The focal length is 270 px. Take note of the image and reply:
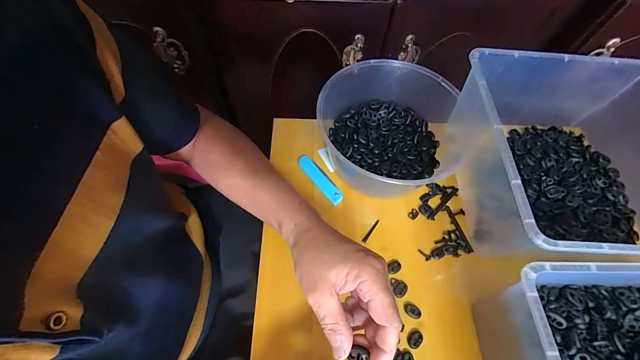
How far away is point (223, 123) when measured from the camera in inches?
14.38

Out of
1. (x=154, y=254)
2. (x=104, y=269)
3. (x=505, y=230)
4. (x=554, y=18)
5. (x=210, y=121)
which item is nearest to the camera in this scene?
(x=104, y=269)

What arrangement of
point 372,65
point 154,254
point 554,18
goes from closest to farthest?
point 154,254
point 372,65
point 554,18

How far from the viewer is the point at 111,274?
0.756 feet

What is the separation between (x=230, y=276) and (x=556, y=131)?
630mm

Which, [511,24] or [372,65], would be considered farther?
[511,24]

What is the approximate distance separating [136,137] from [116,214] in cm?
7.4

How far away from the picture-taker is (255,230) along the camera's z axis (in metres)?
0.432

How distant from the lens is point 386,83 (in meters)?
0.482

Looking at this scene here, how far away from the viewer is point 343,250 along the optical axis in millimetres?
245

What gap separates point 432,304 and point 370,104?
351mm

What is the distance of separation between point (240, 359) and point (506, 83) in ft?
1.936

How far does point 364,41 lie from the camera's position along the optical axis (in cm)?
52.1

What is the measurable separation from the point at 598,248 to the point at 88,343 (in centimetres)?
45.9

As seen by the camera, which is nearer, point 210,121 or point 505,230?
point 210,121

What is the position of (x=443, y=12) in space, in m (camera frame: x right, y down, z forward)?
(0.247, -0.336, 0.545)

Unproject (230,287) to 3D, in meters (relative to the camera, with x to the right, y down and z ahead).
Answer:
(-0.139, 0.167, 0.425)

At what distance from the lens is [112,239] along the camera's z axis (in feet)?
0.751

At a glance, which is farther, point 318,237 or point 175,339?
point 175,339

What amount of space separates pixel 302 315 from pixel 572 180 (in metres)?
0.468

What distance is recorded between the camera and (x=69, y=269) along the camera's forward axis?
0.636 feet

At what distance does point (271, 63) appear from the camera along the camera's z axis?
22.85 inches

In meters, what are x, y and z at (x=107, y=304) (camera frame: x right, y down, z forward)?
(-0.175, 0.103, 0.224)
